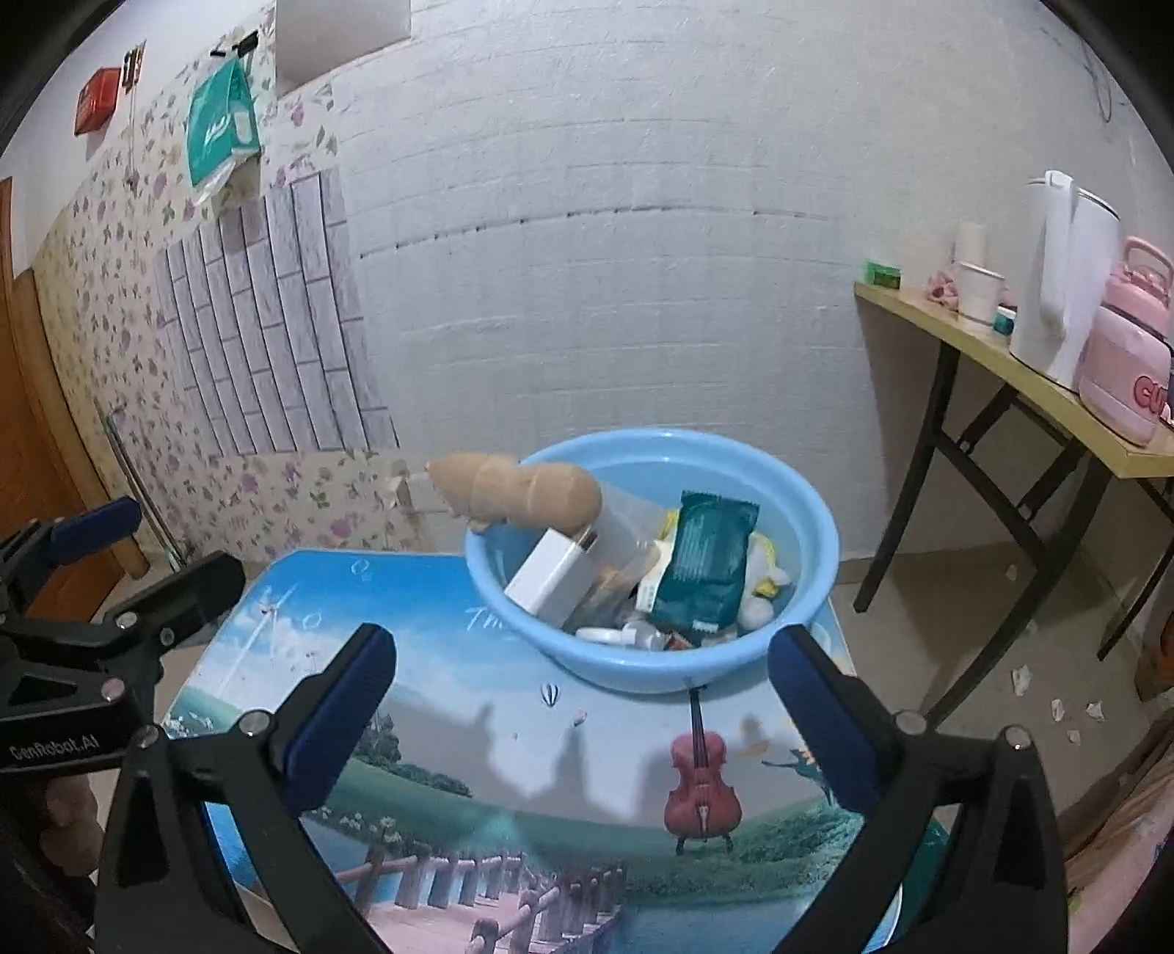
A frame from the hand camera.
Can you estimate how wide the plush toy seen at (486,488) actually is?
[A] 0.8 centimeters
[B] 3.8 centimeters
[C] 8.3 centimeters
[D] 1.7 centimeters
[B]
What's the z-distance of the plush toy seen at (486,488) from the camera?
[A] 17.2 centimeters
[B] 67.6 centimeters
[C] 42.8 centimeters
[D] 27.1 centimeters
[D]
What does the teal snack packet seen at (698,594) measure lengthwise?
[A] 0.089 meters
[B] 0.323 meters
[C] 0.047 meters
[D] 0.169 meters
[A]
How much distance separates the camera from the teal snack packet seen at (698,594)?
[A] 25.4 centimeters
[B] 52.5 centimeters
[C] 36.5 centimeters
[A]
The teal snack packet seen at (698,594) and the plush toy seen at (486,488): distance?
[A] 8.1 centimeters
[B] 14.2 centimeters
[B]
